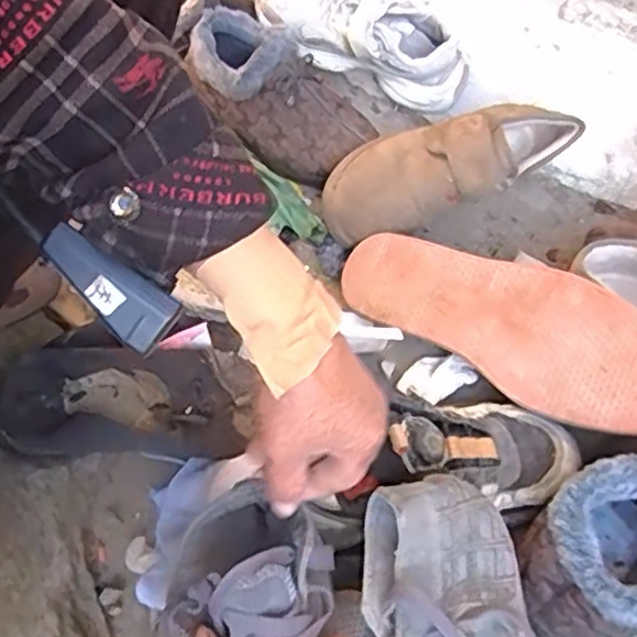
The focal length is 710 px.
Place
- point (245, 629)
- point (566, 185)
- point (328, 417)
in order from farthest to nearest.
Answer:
point (566, 185) > point (245, 629) > point (328, 417)

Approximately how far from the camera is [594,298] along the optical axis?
54.8 centimetres

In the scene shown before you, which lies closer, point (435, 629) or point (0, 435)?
point (435, 629)

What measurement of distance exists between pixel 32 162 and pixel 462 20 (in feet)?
2.154

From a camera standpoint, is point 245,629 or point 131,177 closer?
point 131,177

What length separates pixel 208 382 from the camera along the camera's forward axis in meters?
0.584

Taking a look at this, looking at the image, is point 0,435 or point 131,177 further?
point 0,435

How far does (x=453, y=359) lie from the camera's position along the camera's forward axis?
62.7 cm

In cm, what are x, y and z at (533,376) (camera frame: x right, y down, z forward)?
(16.3, 4.3, 55.9)

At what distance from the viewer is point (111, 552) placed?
55.4 cm

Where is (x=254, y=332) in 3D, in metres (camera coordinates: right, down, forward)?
(-0.029, 0.006, 0.322)

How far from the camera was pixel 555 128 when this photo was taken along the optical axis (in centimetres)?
69.4

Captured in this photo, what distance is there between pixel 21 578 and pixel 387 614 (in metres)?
0.269

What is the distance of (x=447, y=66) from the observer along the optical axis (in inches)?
28.24

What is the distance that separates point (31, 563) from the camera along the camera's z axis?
0.517 metres

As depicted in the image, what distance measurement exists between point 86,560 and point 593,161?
2.008ft

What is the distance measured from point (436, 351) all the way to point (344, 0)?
1.212ft

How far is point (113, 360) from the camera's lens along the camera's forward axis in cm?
55.7

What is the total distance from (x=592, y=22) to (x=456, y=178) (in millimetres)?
339

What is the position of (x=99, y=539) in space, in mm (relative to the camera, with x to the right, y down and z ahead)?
(-169, 169, 558)

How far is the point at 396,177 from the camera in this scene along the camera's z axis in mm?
646

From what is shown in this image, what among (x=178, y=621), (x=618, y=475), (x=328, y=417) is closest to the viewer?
(x=328, y=417)

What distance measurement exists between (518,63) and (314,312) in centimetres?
60.0
